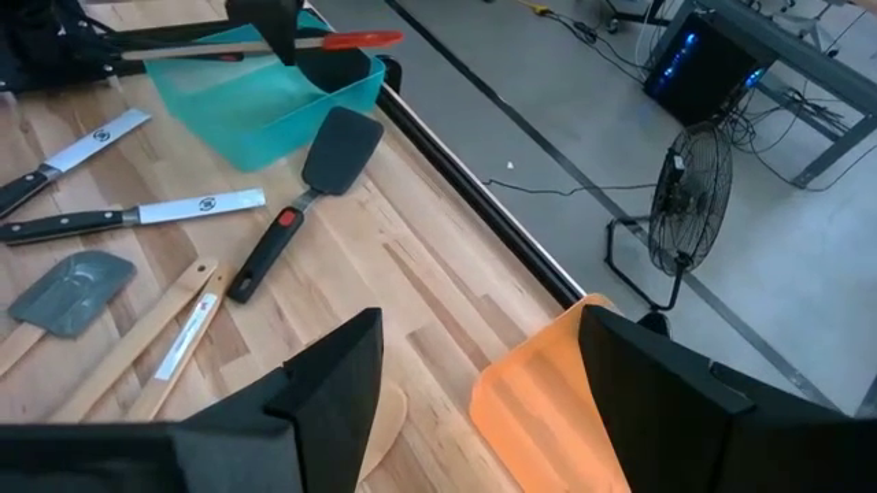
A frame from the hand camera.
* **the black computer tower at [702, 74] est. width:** 49 centimeters
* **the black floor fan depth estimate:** 151 centimeters
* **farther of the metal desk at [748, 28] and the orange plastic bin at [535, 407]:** the metal desk
